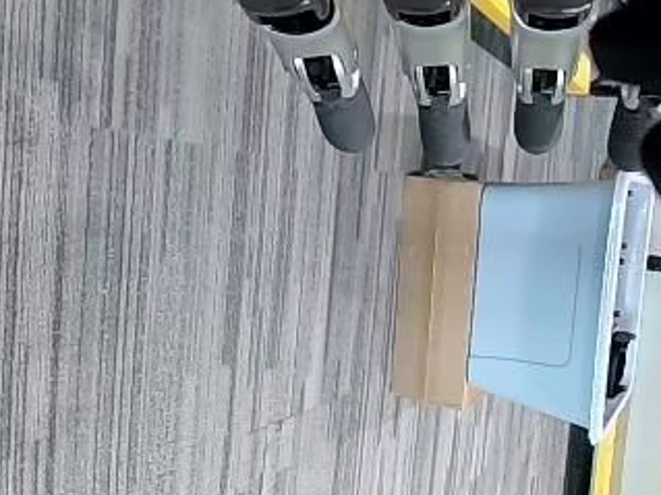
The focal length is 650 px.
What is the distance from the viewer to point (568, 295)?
923mm

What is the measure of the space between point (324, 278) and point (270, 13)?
843mm

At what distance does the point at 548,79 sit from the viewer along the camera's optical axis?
153mm

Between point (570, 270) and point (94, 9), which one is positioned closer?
point (94, 9)

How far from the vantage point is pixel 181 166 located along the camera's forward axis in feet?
2.438

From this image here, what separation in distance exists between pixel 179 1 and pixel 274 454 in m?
0.587

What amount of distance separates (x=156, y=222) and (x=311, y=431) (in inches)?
16.77

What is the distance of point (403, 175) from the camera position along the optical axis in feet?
3.501

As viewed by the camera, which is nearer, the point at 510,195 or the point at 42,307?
the point at 42,307

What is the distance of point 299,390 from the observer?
95.8 cm

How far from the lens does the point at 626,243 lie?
1.063 metres

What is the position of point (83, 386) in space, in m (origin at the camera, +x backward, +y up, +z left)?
(-0.703, -0.138, 0.234)

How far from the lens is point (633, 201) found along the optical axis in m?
1.043

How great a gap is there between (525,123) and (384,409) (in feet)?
3.357

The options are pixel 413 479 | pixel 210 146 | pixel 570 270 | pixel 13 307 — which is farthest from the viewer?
pixel 413 479

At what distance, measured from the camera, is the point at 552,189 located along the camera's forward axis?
3.047ft

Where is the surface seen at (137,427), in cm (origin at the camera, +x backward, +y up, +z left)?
(-75.9, -19.7, 20.2)

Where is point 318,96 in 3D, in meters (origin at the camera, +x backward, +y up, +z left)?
(-0.162, 0.036, 0.002)

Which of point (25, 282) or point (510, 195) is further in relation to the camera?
point (510, 195)

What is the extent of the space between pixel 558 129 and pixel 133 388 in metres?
0.655

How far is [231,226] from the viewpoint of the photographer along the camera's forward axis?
813 mm

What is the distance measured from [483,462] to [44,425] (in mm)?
1127

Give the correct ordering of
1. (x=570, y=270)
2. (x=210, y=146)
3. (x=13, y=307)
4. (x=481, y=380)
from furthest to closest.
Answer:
(x=481, y=380) → (x=570, y=270) → (x=210, y=146) → (x=13, y=307)
